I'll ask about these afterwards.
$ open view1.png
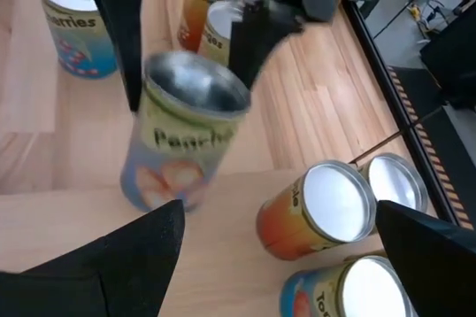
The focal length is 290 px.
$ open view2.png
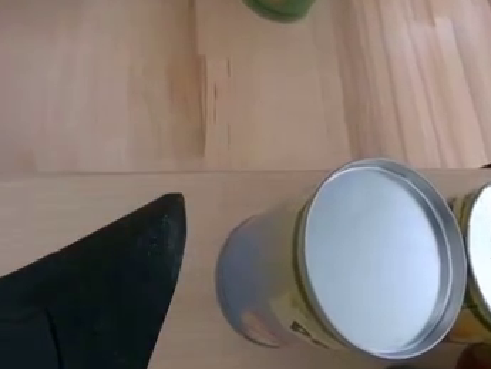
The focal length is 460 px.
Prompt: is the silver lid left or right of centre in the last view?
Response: Right

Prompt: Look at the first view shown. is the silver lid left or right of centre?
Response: Right

